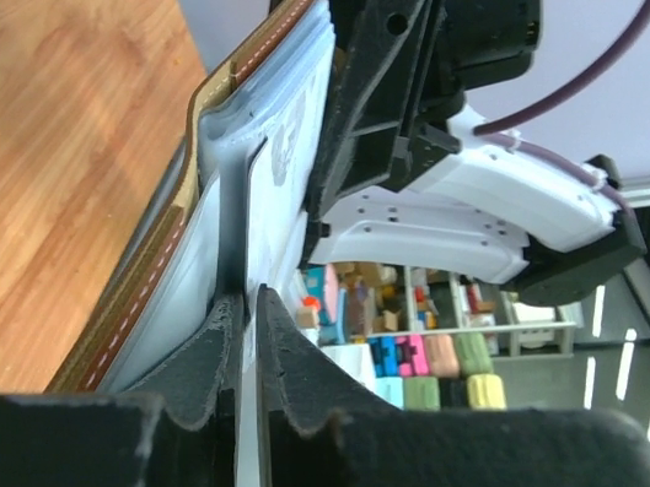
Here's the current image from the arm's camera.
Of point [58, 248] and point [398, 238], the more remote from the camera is point [398, 238].
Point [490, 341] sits 4686 millimeters from the camera.
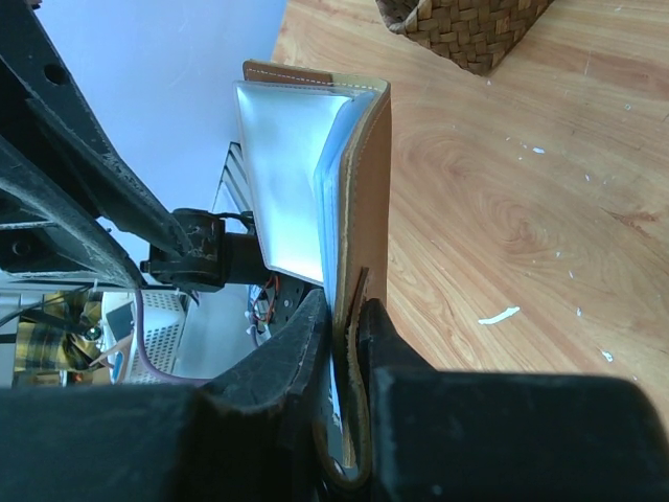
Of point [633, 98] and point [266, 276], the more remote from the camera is point [266, 276].
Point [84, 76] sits 658 millimeters from the camera.
